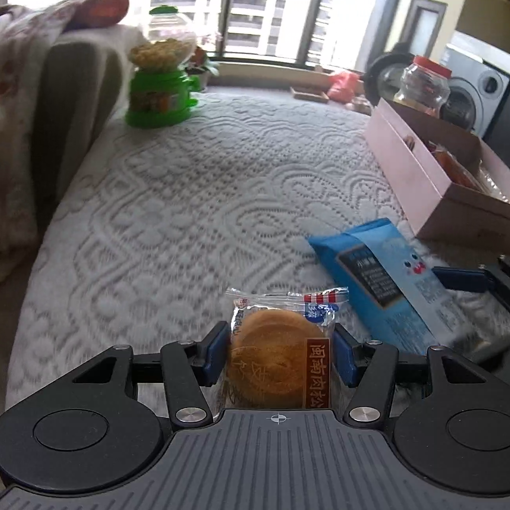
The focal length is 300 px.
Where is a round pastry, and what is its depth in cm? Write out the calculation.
Location: (266, 368)
Endpoints: (231, 346), (305, 367)
Size in the image = sqrt((305 - 231)^2 + (367 - 346)^2) = 77 px
Actual size: about 3.2 cm
Depth = focal length * actual size / size in the image = 300 * 3.2 / 77 = 12.5 cm
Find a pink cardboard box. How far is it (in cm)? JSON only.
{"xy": [450, 212], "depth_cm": 23.4}
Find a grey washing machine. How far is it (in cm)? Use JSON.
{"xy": [478, 87], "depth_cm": 119.9}
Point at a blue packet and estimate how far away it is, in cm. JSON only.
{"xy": [402, 303], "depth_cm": 18.4}
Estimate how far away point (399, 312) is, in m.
0.18
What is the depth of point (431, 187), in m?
0.24
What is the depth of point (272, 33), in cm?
185.8
